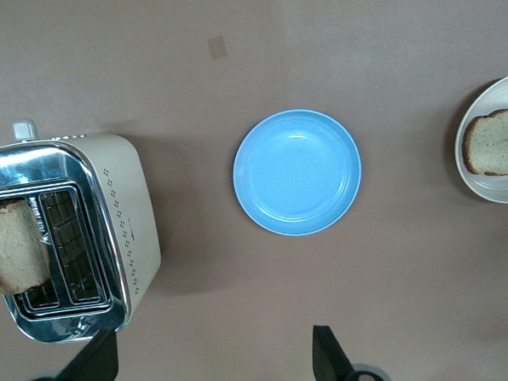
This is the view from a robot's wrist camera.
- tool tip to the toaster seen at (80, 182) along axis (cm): 20.4
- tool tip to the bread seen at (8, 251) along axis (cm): 19.6
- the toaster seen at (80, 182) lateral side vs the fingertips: left
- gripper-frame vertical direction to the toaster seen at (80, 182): up
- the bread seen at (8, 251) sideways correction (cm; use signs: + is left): +24.2
